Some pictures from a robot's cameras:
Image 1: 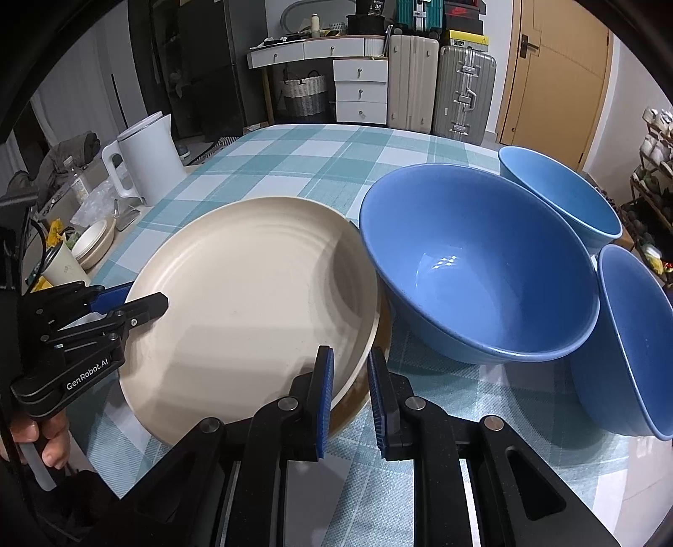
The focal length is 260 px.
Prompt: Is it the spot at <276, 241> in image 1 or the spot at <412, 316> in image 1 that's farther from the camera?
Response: spot at <276, 241> in image 1

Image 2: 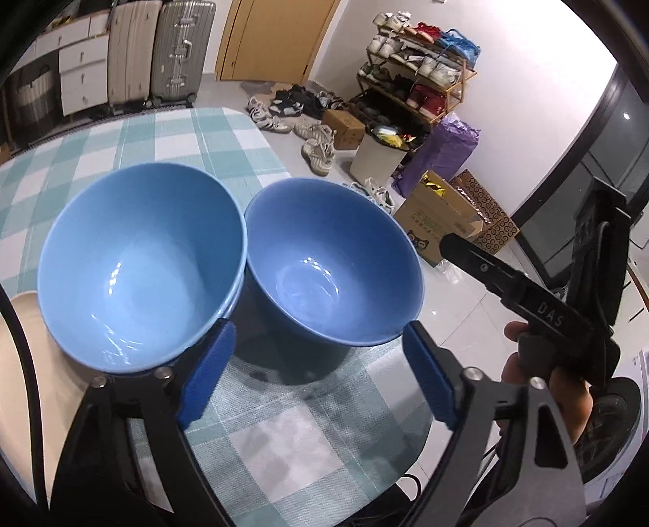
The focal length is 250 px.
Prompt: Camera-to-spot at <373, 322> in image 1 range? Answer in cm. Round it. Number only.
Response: 14

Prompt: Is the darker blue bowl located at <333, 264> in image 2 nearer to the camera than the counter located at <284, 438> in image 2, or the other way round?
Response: counter

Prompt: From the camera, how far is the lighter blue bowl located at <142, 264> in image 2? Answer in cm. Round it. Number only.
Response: 23

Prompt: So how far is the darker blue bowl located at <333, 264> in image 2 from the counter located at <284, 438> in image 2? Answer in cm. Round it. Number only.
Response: 21

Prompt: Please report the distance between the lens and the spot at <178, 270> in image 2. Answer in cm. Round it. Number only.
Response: 24

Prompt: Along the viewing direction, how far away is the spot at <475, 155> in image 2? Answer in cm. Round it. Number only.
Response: 150

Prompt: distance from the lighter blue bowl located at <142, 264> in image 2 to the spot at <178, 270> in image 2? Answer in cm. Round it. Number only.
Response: 5

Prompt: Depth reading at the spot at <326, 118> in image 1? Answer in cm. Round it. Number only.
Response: 182

